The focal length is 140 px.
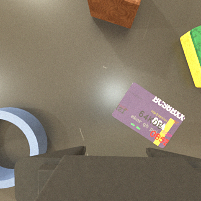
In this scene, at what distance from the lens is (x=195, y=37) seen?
14.5cm

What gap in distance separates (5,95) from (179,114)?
233 mm

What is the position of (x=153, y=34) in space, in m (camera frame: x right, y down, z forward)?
(0.069, -0.085, 0.172)

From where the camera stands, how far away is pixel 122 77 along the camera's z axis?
0.179 m

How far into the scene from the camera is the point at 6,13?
0.591ft

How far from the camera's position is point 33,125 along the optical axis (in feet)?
0.572

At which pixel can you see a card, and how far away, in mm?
(148, 115), 181 mm

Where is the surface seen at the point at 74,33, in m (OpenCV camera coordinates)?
(-0.033, -0.086, 0.178)

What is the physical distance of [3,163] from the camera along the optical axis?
0.198 meters

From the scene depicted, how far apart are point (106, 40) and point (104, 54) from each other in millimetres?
18

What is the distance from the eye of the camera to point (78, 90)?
0.184 meters

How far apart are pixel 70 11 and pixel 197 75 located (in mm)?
178

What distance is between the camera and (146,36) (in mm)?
173

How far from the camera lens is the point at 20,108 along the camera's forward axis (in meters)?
0.190

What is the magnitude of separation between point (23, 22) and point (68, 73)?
0.274 ft
